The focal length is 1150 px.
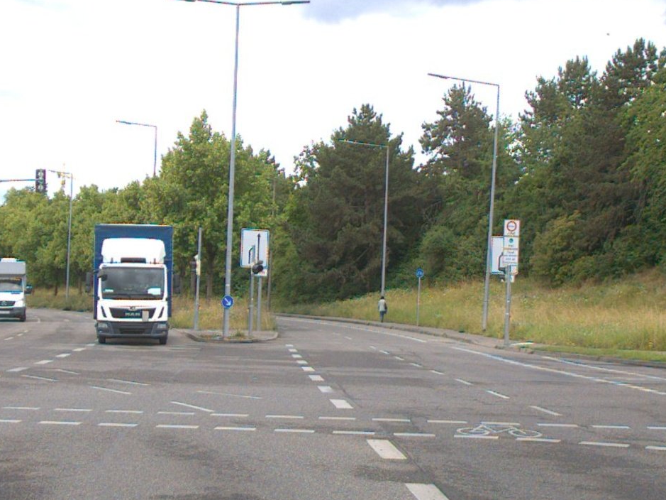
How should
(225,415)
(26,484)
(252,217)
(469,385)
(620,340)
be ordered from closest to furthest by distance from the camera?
(26,484) < (225,415) < (469,385) < (620,340) < (252,217)

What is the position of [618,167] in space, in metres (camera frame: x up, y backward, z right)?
(4.21, -62.86, 15.45)

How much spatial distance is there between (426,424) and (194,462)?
4609 mm

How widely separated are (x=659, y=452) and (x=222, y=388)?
941cm

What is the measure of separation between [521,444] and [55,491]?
218 inches

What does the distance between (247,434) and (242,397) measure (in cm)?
509

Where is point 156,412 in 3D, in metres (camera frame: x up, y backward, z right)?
(-2.03, -14.86, -2.31)

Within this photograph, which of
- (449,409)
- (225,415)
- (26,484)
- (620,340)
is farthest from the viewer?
(620,340)

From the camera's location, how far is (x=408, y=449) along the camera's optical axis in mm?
11605

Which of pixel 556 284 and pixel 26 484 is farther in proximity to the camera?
pixel 556 284

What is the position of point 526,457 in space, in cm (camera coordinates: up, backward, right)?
(-194, -1128, 190)

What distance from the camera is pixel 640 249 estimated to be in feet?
220

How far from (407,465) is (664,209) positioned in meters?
59.2

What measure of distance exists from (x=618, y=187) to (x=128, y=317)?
38.6 meters

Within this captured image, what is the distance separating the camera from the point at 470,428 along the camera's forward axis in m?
13.8

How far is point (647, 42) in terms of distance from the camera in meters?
69.3

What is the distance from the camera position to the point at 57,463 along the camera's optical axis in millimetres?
9929

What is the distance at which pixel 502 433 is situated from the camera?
43.5 ft

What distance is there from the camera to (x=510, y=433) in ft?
44.0

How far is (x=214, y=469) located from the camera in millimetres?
9758

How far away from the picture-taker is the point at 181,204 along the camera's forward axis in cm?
5896

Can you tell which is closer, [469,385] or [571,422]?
[571,422]

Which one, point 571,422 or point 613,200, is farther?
point 613,200
